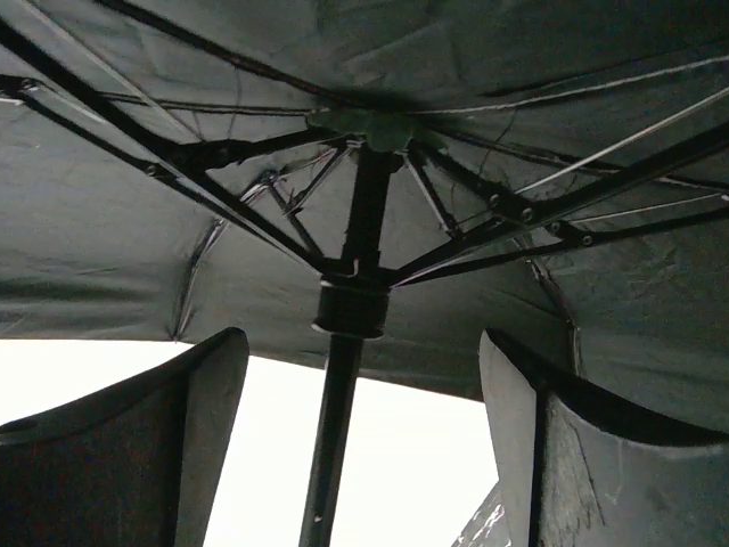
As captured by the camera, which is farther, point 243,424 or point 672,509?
point 243,424

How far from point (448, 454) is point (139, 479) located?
886 millimetres

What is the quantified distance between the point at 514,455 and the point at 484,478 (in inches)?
34.05

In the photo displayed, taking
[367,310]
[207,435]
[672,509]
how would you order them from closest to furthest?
[672,509] < [207,435] < [367,310]

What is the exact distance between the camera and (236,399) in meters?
0.14

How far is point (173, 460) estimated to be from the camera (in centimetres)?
9.7

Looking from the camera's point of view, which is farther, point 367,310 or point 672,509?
point 367,310

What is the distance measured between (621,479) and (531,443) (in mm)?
36

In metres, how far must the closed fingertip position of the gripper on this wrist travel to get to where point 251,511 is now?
0.76

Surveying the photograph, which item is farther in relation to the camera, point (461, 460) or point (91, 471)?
point (461, 460)

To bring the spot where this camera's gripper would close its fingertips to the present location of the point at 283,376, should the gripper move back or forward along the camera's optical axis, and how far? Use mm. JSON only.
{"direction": "forward", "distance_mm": 697}

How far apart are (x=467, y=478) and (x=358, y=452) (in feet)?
0.70

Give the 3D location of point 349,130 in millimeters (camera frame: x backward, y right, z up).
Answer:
(-154, -5, 44)

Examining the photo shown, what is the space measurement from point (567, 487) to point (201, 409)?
0.08 m

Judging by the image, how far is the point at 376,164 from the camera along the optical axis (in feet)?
0.53

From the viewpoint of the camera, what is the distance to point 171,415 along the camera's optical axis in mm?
96

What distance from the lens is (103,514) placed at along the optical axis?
0.07m

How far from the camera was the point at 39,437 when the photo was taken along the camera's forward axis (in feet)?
0.22

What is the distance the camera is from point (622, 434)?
0.06 metres

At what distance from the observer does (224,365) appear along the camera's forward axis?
0.13 m

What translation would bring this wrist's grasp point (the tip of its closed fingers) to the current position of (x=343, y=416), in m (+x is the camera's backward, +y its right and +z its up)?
(-0.013, -0.006, -0.028)

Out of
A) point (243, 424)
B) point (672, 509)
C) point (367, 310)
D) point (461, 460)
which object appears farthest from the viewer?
point (461, 460)

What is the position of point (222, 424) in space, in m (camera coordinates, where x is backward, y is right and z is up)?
(-0.127, -0.036, -0.038)

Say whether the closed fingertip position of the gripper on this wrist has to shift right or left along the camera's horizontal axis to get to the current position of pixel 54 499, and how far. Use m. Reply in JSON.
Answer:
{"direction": "left", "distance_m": 0.038}

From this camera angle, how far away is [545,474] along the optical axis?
88mm

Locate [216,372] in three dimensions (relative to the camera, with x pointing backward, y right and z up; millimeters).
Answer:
(-123, -36, -24)

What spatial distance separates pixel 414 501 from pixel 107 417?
0.88 meters
